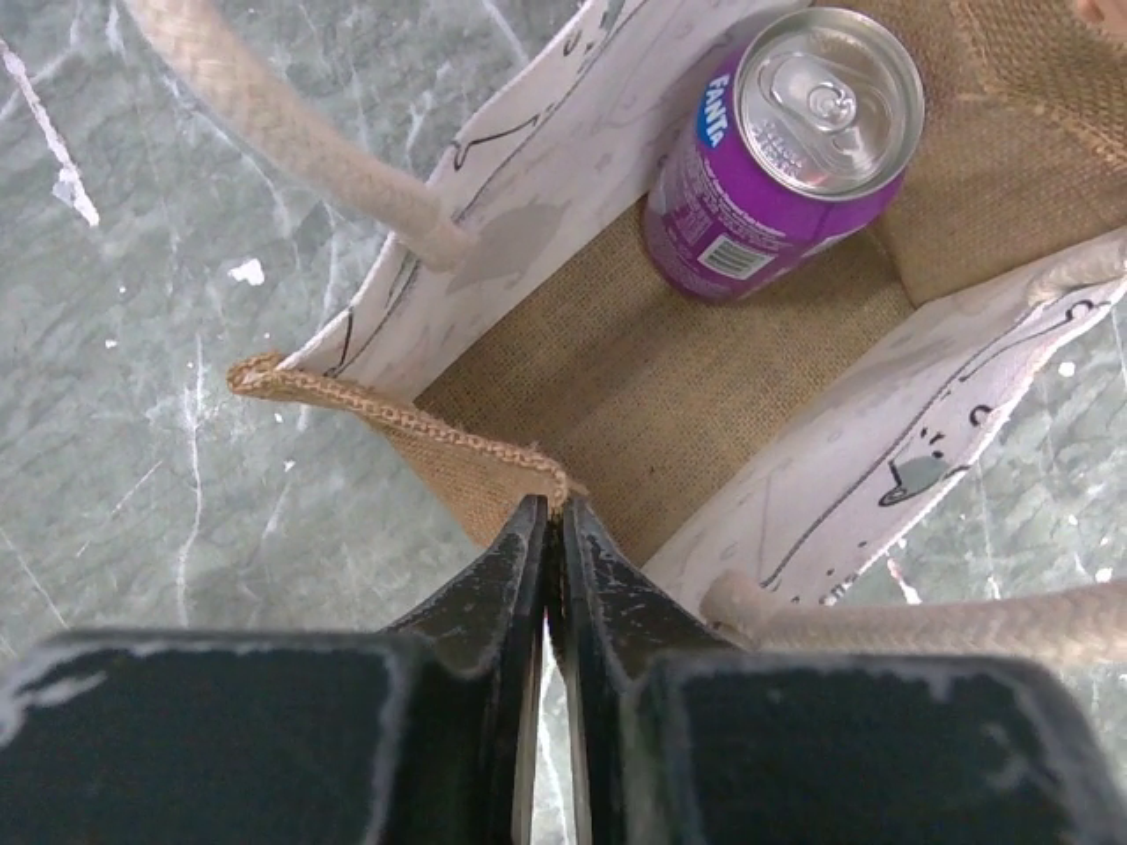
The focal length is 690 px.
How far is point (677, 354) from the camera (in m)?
0.294
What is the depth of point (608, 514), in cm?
28.9
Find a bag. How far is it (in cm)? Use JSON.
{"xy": [675, 414], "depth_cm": 29.3}
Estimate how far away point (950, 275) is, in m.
0.255
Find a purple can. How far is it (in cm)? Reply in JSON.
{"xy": [796, 148], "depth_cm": 18.7}
